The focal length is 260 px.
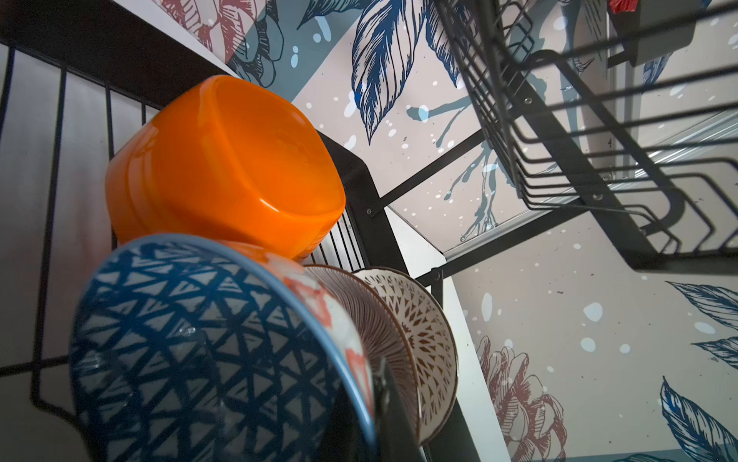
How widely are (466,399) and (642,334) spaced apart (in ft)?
1.119

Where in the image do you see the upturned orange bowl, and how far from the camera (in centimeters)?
(223, 159), 11.4 centimeters

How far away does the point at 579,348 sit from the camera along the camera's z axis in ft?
1.665

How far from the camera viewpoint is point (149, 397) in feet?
0.358

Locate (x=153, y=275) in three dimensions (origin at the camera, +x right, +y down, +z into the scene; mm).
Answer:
(-77, 16, 94)

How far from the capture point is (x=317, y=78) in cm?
37.7

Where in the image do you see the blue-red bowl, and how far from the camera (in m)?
(207, 344), 0.124 m

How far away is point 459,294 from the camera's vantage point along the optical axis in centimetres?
71.4

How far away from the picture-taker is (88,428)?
0.097m

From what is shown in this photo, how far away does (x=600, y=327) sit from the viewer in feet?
1.643

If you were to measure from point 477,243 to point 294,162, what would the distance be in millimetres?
665

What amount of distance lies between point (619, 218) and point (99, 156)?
33.7 centimetres

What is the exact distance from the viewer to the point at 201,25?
312 millimetres

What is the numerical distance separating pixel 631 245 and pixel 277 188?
23.0 centimetres

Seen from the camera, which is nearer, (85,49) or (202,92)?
(202,92)

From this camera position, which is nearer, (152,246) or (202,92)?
(152,246)

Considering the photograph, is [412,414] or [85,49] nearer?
[412,414]

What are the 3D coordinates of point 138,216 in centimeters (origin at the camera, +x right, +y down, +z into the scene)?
(-11.0, -0.5, 12.4)

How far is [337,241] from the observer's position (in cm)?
29.6
